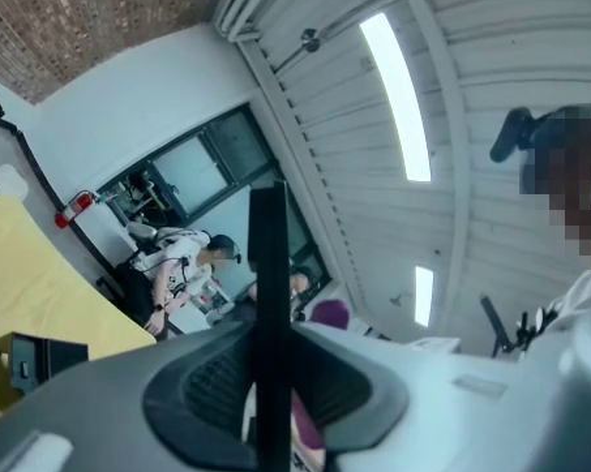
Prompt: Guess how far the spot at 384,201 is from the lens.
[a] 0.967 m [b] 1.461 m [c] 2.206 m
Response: c

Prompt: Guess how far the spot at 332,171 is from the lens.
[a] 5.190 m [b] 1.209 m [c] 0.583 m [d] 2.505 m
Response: d

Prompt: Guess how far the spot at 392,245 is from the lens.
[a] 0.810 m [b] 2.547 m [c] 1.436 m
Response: b

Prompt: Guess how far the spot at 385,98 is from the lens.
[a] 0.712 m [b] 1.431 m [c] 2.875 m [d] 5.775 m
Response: b

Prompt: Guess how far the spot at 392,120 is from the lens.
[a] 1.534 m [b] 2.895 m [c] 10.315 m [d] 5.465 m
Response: a

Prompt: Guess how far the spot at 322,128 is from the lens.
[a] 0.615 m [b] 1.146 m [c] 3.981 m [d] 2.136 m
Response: d

